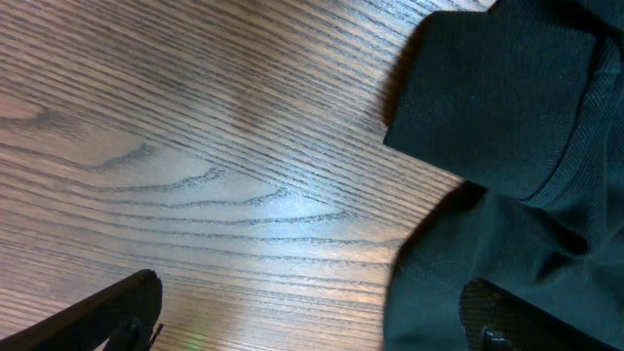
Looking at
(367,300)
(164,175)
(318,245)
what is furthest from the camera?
(367,300)

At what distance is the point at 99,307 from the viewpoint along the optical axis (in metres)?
0.069

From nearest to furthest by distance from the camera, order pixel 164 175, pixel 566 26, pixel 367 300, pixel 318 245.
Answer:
1. pixel 566 26
2. pixel 164 175
3. pixel 318 245
4. pixel 367 300

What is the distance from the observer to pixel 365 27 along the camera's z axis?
0.112m

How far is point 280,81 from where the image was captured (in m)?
0.121

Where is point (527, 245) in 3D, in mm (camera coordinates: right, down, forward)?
(105, 34, 154)

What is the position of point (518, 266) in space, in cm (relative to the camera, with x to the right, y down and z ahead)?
(10.4, 4.6, 16.0)

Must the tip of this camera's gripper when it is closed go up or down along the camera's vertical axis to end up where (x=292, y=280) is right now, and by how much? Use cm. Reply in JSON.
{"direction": "down", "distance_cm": 2.4}

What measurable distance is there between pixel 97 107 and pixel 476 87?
145mm

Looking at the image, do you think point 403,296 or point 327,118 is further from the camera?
point 403,296

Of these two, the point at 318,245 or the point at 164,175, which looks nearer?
the point at 164,175

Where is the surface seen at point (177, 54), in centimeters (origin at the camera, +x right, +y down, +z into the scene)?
(-5.0, -4.5, 11.6)

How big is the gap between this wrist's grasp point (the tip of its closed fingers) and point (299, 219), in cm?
6.1

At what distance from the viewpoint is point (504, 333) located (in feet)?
0.245

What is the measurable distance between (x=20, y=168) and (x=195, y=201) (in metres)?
0.076

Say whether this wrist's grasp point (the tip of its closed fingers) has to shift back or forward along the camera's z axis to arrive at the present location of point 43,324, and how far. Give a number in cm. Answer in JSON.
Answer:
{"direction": "back", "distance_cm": 3.4}

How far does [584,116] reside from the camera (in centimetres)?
10.9

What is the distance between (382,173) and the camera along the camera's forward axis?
14.2 cm

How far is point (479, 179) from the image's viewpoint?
12.3cm

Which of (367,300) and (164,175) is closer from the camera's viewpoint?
(164,175)

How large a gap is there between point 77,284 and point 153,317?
121 mm

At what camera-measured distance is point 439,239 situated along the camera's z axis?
15.4 centimetres

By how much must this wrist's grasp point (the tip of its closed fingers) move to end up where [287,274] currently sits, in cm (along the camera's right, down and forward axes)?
(-1.4, 2.0, 7.8)

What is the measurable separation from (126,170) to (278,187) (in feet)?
0.223

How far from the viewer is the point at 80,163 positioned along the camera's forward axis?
0.138 metres

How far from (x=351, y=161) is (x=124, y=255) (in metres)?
0.129

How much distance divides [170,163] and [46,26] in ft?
0.207
